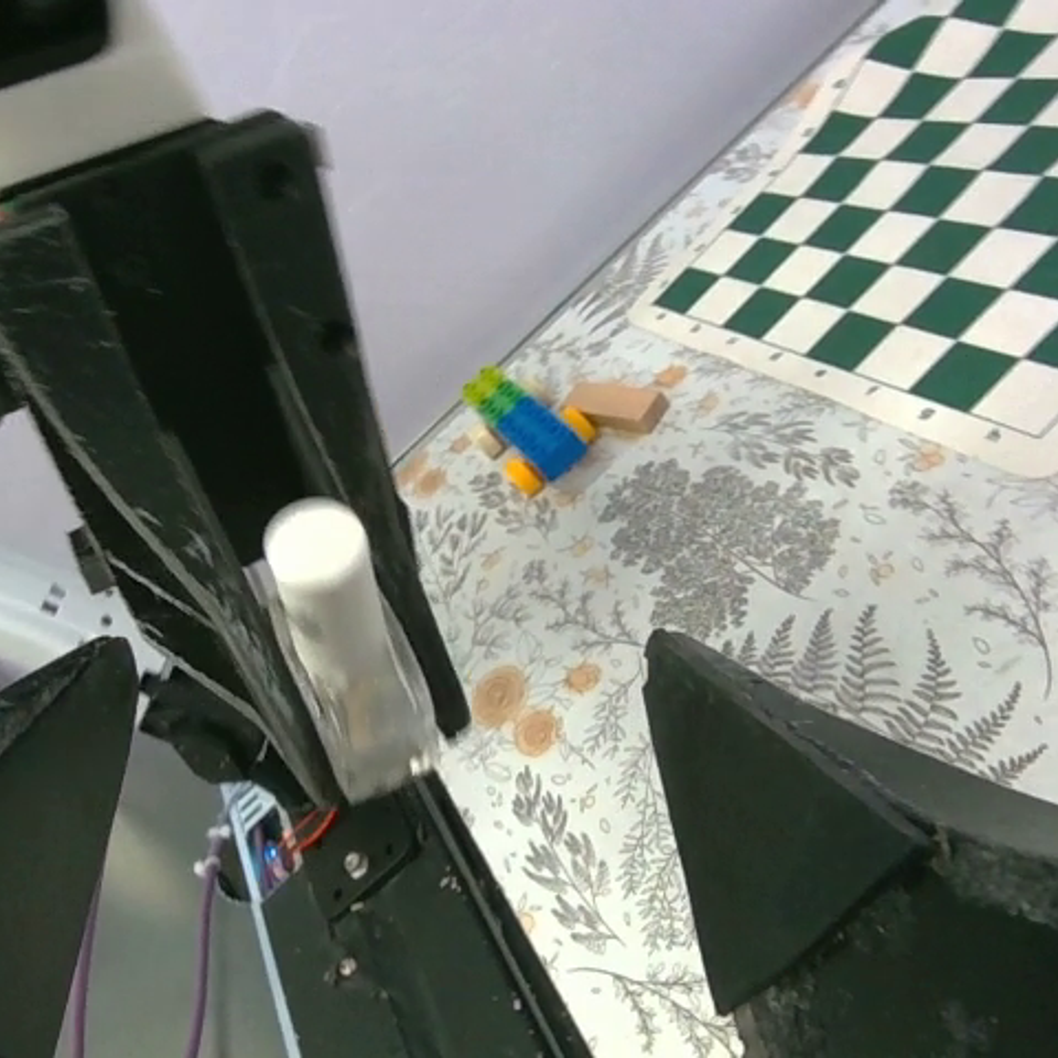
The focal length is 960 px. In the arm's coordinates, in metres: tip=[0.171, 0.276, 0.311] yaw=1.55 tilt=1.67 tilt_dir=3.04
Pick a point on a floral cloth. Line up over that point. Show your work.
Floral cloth: pixel (1054, 627)
Where the gripper would land: (387, 656)
Offset right in the picture ≈ 0.102 m
Offset up in the picture ≈ 0.159 m
Picture right, in the arm's axes = (cos(yaw), sin(yaw)) = (cos(1.55), sin(1.55)) = (0.021, 1.000)
Picture up, in the arm's axes = (-sin(yaw), cos(yaw)) = (-1.000, 0.021)
Move = offset right × picture right + offset up × picture up = 0.102 × (0.021, 1.000) + 0.159 × (-1.000, 0.021) = (-0.157, 0.105) m
Target = tip + move = (0.171, 0.276) + (-0.157, 0.105) = (0.014, 0.381) m
Length of the move = √((-0.157)² + 0.105²) = 0.189 m
Lined up before moving (within 0.02 m)? 0.189 ≥ 0.02, so no
